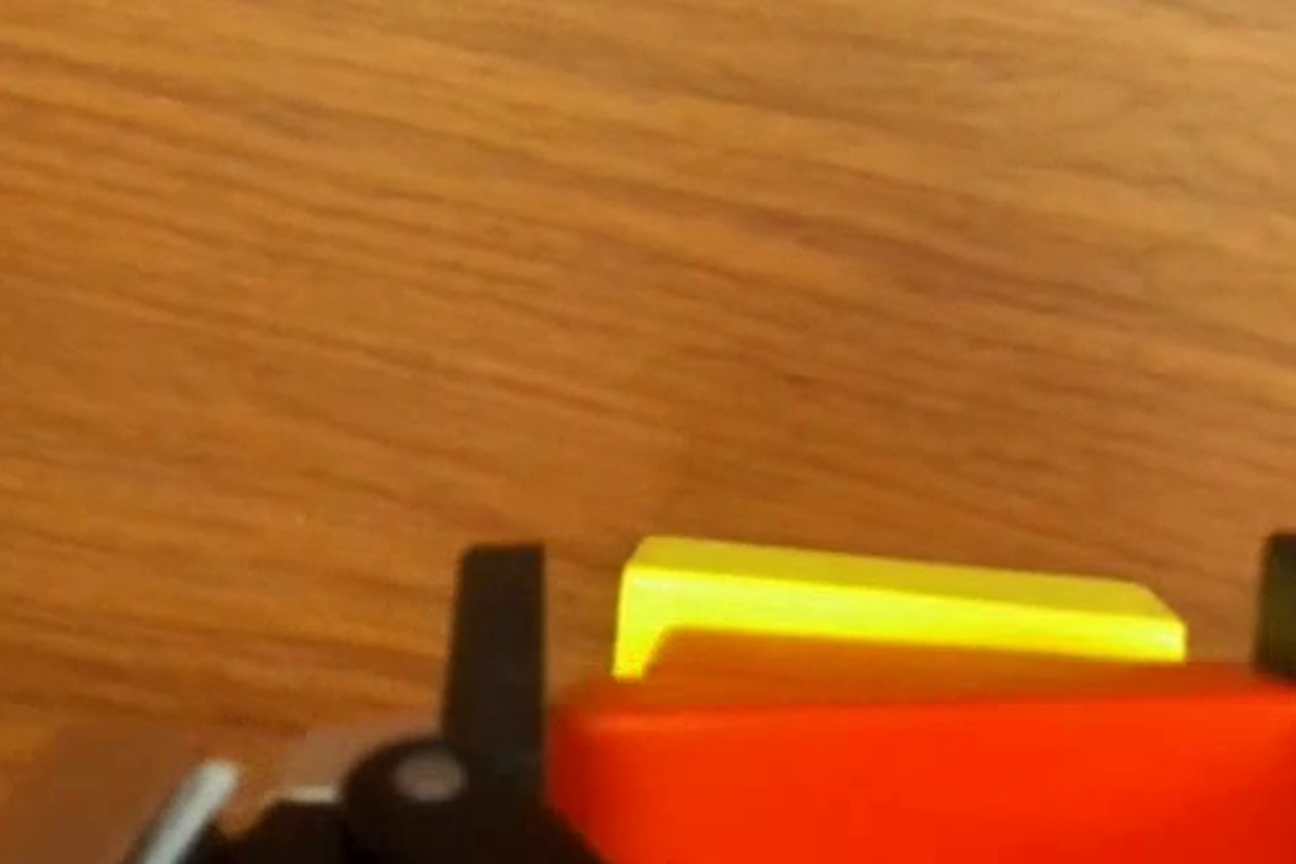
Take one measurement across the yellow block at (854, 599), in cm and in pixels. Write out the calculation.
True size ≈ 6.2 cm
Endpoints: (617, 606), (1148, 591)
Size in the image = √((1148 - 617)² + (606 - 591)²) = 531 px
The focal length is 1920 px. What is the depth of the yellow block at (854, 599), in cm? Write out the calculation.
Depth = focal length · true size / size in the image = 1920 · 6.2 / 531 = 22.4 cm
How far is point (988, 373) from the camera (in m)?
0.233
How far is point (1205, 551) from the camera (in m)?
0.231
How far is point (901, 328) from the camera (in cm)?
23.4
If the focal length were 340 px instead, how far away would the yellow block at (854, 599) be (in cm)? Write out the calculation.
Depth = focal length · true size / size in the image = 340 · 6.2 / 531 = 4.0 cm
